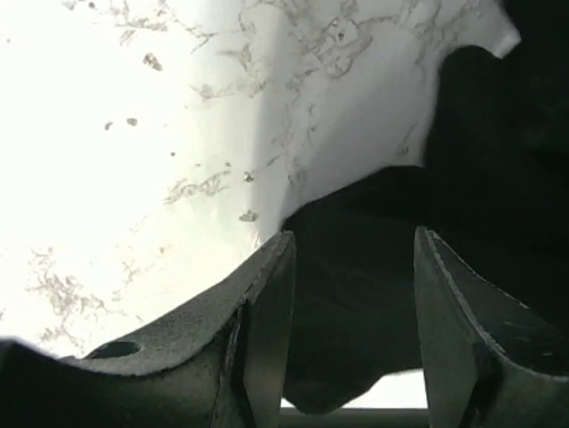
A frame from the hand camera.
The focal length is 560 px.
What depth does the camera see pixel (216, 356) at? 8.0 centimeters
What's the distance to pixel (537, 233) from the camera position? 29.0 centimeters
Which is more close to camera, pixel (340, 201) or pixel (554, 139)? Pixel (554, 139)
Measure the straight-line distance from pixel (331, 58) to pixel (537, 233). 15.2 centimeters
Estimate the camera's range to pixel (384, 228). 31.8 centimeters
